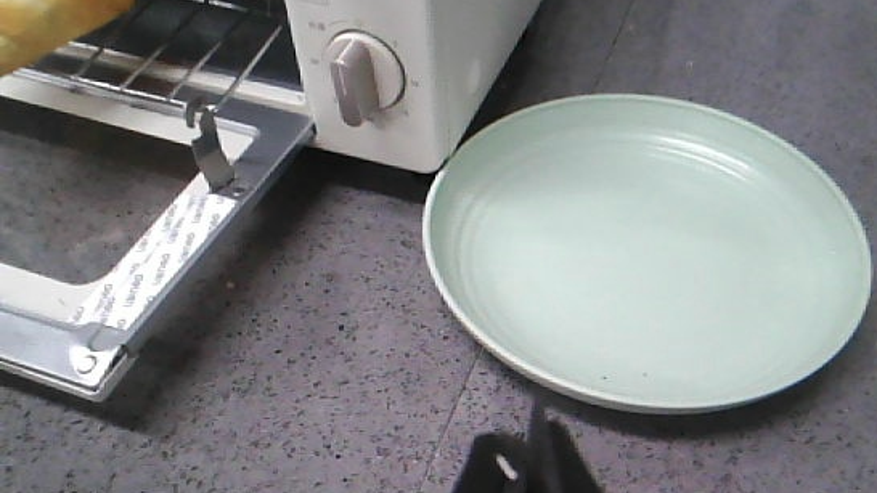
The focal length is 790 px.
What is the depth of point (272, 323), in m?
0.345
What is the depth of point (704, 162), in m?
0.411
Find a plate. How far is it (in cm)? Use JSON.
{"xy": [644, 252], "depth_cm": 37.5}
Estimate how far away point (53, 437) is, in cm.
30.5
